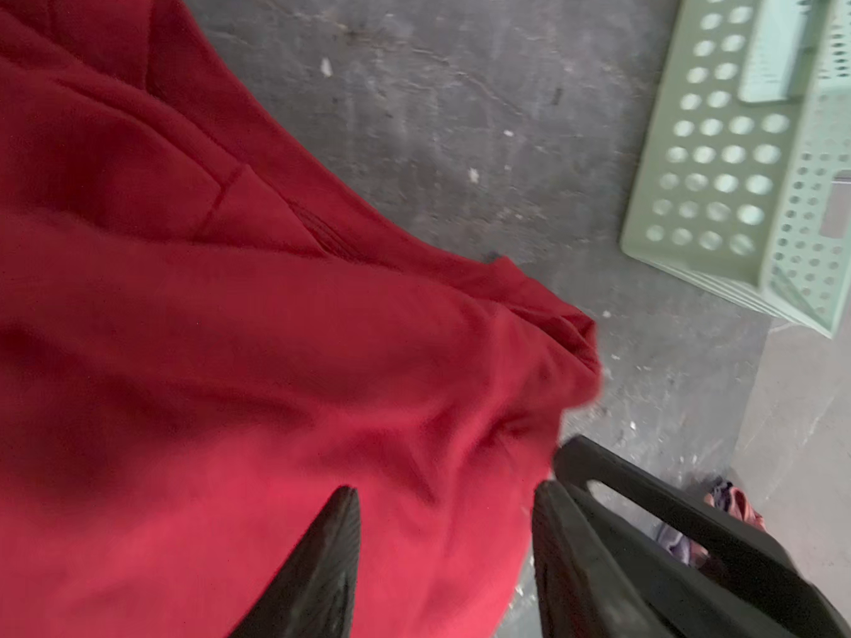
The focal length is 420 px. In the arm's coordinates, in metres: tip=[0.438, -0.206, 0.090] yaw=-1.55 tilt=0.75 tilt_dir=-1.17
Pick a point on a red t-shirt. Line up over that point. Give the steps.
Red t-shirt: at (138, 338)
Where the gripper would land: (331, 415)
Gap right in the image ≈ -0.045 m
Gap up in the image ≈ 0.034 m
Image right, in the arm's axes = (cos(yaw), sin(yaw)) = (cos(-1.55), sin(-1.55)) = (0.021, -1.000)
Image up, in the arm's axes = (-sin(yaw), cos(yaw)) = (1.000, 0.021)
Move = gap right × image right + gap up × image up = -0.045 × (0.021, -1.000) + 0.034 × (1.000, 0.021) = (0.033, 0.046) m
New position = tip + move = (0.438, -0.206) + (0.033, 0.046) = (0.471, -0.160) m
Distance to move = √(0.033² + 0.046²) = 0.057 m
Lined up before moving (within 0.02 m)? 0.057 ≥ 0.02, so no
